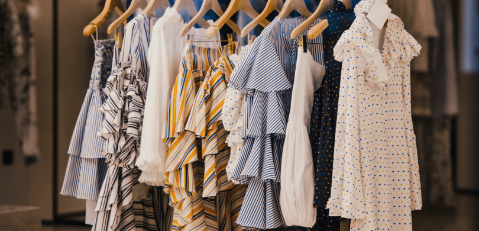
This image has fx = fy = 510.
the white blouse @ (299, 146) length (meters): 0.67
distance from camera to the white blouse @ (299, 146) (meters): 1.98
